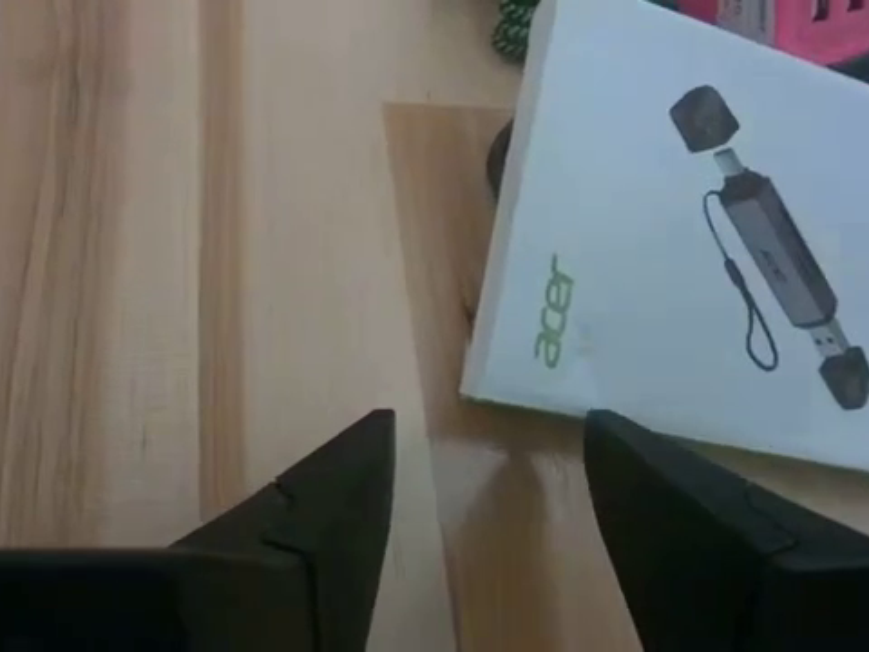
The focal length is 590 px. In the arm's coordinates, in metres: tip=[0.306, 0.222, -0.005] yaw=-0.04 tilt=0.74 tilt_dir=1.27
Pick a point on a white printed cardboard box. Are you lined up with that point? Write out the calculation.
White printed cardboard box: at (744, 254)
Going straight down, the gripper lands at: (474, 443)
Offset right in the image ≈ 0.049 m
Offset up in the image ≈ 0.035 m
Image right, in the arm's axes = (cos(yaw), sin(yaw)) = (cos(-0.04), sin(-0.04)) = (0.999, -0.040)
Image up, in the arm's axes = (-sin(yaw), cos(yaw)) = (0.040, 0.999)
Move = offset right × image right + offset up × image up = 0.049 × (0.999, -0.040) + 0.035 × (0.040, 0.999) = (0.050, 0.033) m
Target = tip + move = (0.306, 0.222) + (0.050, 0.033) = (0.356, 0.255) m
Distance to move = √(0.050² + 0.033²) = 0.060 m
Lined up (within 0.02 m)? 0.060 ≥ 0.02, so no
